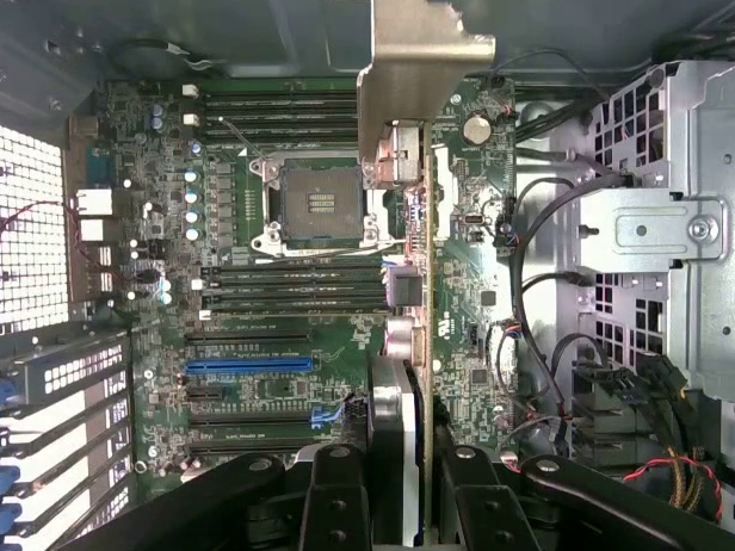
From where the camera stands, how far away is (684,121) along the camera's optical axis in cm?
26.9

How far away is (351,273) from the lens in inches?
13.44

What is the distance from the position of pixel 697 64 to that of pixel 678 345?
0.164 meters

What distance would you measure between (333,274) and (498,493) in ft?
0.860

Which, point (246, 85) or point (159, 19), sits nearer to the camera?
point (159, 19)

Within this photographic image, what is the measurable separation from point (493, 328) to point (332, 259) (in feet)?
0.424

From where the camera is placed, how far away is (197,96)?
1.064 ft

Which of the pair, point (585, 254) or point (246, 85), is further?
point (246, 85)

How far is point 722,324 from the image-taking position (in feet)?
0.892

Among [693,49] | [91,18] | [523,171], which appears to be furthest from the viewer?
[523,171]

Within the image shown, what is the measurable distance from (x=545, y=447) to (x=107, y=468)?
0.308 metres

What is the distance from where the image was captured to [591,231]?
26.4cm

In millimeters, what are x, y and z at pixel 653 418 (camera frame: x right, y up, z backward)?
(166, -83, -269)

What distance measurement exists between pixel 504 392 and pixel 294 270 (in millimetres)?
180

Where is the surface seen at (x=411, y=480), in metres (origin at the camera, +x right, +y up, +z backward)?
(0.011, -0.050, -0.114)

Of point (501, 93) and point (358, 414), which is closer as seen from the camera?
point (358, 414)

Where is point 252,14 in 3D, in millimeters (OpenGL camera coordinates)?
(-63, 142, -255)

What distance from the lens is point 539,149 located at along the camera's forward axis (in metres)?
0.359

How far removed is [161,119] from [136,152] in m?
0.030

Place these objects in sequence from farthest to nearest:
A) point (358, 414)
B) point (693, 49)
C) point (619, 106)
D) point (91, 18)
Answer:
point (619, 106), point (693, 49), point (91, 18), point (358, 414)

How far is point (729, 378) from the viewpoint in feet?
0.867

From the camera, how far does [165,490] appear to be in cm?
34.6

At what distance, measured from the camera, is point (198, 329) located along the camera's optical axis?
0.342 m
